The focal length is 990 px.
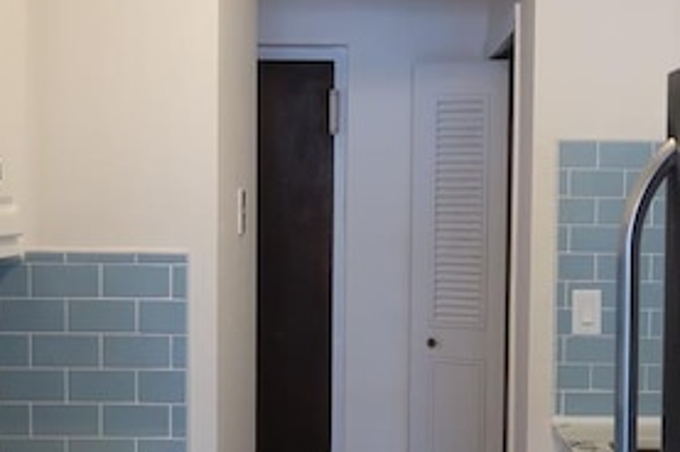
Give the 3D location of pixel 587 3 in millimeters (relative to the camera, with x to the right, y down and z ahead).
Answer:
(656, -585, 2619)

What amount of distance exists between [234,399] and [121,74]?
0.79 meters

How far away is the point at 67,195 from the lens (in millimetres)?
2170

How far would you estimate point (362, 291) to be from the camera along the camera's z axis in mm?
3919

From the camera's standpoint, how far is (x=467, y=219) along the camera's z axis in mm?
3737

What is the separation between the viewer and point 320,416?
396cm

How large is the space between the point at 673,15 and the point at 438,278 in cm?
150

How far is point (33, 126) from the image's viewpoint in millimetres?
2158

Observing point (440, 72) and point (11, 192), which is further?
point (440, 72)

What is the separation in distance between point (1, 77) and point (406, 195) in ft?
7.01

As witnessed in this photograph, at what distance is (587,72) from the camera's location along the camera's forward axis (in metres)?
2.62

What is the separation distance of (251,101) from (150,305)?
76 centimetres

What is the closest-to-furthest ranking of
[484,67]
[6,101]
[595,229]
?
[6,101] < [595,229] < [484,67]

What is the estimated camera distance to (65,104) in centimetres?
216

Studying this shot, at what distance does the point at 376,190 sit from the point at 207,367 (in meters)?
1.86

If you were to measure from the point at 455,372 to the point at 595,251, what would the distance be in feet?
4.13

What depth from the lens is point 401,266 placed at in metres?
3.91

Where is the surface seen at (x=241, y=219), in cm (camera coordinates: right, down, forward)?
(-24, -1, 250)

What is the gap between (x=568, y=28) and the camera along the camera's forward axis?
2.62m

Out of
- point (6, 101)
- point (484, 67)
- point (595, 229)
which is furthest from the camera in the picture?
point (484, 67)

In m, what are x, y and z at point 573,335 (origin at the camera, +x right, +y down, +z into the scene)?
(0.63, 0.29, 2.62)

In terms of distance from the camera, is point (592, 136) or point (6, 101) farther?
point (592, 136)
